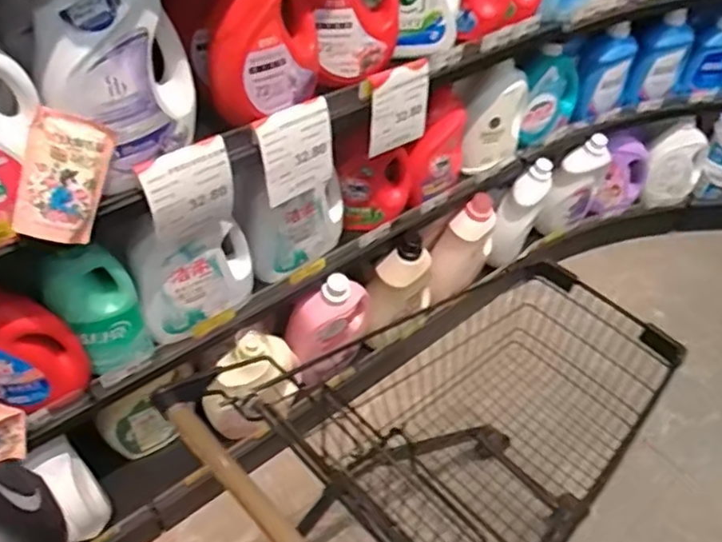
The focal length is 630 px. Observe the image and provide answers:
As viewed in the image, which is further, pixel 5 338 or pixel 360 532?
pixel 360 532

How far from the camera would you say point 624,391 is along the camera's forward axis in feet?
3.712

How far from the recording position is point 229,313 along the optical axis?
3.989 feet

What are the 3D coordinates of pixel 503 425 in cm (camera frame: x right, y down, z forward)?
(27.9, 30.1, 120.1)

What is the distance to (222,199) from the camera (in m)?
1.025

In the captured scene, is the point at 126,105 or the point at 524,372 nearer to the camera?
the point at 126,105

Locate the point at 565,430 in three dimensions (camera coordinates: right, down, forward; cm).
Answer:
(39.5, 30.8, 118.4)

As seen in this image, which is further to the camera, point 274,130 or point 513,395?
point 513,395

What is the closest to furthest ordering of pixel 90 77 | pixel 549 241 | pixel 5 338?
pixel 90 77, pixel 5 338, pixel 549 241

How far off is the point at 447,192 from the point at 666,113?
2.627 ft

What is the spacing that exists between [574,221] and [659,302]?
37.3 centimetres

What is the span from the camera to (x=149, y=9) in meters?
0.826

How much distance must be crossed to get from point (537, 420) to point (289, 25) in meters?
0.828

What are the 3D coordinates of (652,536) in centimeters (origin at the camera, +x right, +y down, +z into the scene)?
(70.7, 64.4, 145.6)

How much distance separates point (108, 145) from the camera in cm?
85.9

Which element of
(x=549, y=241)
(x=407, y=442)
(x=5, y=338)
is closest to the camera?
(x=5, y=338)

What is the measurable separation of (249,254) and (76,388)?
1.232 ft

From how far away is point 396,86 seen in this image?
1137 mm

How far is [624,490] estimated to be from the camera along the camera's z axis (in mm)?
1510

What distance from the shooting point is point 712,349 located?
1782 millimetres

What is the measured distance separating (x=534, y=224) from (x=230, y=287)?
91.0 centimetres

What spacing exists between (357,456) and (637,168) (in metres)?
1.286

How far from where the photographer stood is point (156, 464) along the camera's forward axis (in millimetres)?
1391
